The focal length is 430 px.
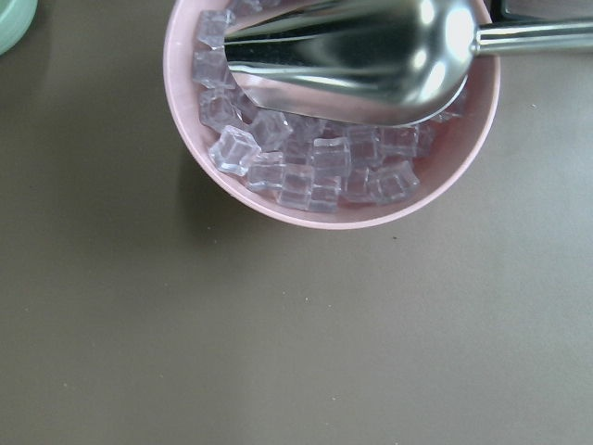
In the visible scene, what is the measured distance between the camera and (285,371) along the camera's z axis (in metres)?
0.327

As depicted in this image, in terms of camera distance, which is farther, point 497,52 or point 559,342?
point 559,342

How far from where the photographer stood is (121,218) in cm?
32.9

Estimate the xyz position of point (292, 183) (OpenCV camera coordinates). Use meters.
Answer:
(-0.004, -0.025, 0.285)

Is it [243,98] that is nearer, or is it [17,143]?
[243,98]

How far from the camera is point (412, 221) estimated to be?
0.344 meters

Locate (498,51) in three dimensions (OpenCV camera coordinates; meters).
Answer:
(0.119, -0.101, 0.254)

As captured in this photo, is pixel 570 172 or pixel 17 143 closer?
pixel 17 143

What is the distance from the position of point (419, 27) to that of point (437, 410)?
275mm

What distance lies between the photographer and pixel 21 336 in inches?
12.46

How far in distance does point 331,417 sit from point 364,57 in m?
0.257

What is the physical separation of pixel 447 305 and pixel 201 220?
0.205 metres

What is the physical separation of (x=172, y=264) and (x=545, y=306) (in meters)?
0.298

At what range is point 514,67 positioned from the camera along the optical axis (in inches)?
14.27

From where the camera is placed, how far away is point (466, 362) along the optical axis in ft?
1.105

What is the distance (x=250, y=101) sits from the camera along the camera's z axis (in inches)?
10.85

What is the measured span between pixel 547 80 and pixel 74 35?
0.391 meters

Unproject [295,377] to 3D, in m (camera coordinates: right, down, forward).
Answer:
(-0.002, 0.120, 0.327)

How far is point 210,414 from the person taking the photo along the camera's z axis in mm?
321

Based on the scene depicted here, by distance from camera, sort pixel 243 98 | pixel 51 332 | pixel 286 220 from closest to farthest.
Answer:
pixel 286 220 → pixel 243 98 → pixel 51 332

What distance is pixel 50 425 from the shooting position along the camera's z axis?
0.312m

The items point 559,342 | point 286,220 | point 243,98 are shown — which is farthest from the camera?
point 559,342

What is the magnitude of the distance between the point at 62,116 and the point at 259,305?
0.697 feet
